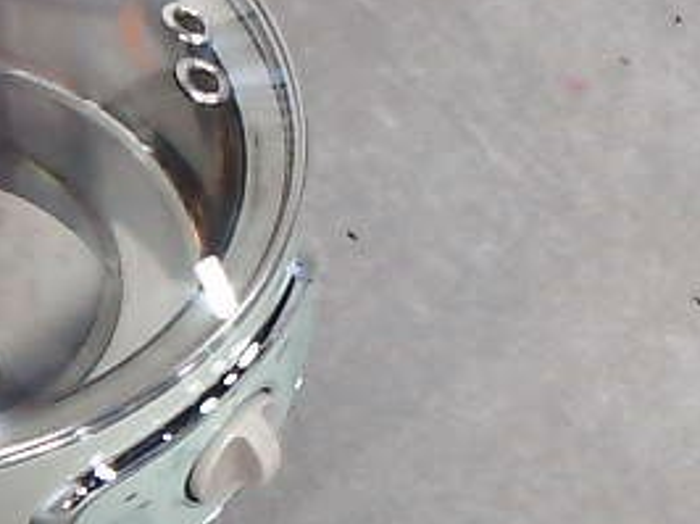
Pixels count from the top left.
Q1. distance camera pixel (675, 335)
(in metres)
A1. 0.53 m.

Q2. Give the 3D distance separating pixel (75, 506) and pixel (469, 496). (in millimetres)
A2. 183 mm.

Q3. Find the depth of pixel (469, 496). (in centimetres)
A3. 47 cm.

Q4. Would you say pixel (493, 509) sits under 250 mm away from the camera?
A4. Nope.

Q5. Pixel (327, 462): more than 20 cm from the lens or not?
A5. Yep.

